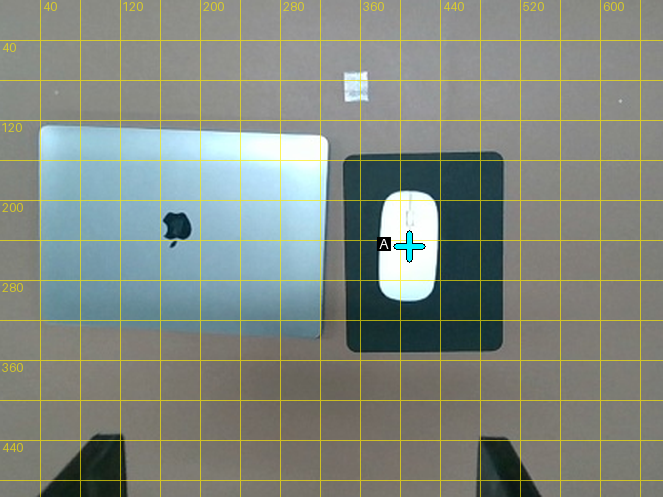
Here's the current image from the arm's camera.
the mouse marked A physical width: 6.0 centimetres
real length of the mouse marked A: 11.4 centimetres
